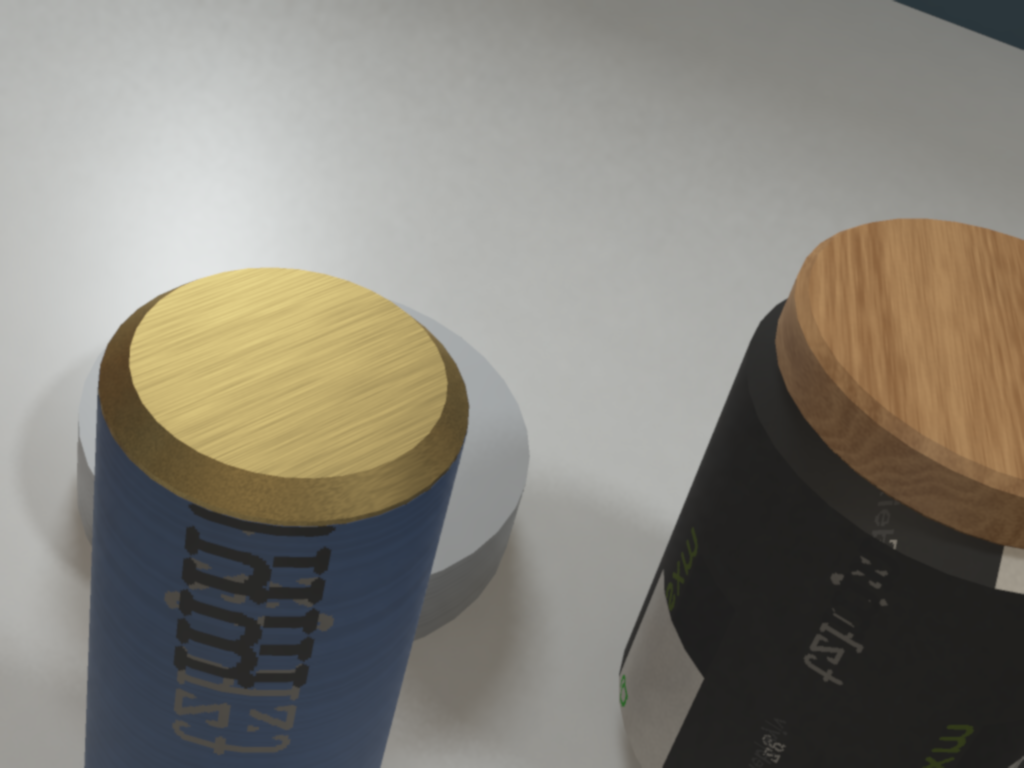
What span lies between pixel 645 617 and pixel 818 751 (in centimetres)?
5.5

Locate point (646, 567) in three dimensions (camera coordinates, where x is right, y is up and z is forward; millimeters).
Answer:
(35, -47, 383)

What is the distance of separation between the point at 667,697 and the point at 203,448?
152 millimetres

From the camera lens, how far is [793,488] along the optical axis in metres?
0.265

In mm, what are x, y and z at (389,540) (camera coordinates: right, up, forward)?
(-17, -22, 205)

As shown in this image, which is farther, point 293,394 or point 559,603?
point 559,603

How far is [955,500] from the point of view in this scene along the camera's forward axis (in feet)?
0.813

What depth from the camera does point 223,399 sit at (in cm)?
20.3

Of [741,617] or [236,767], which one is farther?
[741,617]

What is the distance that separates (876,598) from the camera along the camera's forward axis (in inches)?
10.30

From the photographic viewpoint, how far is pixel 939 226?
0.299 m

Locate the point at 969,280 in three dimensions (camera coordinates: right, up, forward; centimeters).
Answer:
(8.8, 2.0, 28.6)

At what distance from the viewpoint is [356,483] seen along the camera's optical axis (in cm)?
19.8

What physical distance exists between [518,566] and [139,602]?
0.562 ft

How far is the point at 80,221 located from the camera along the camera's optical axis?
441 millimetres

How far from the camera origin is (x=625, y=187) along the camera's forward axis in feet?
1.702

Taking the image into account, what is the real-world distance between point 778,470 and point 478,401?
127mm

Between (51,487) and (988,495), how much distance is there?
22.4 cm

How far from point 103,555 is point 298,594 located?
33 mm

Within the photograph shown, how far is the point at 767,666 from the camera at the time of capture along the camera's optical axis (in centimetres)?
28.5

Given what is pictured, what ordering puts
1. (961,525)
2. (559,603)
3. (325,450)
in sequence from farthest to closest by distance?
(559,603) > (961,525) > (325,450)

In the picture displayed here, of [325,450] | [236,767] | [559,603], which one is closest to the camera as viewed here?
[325,450]
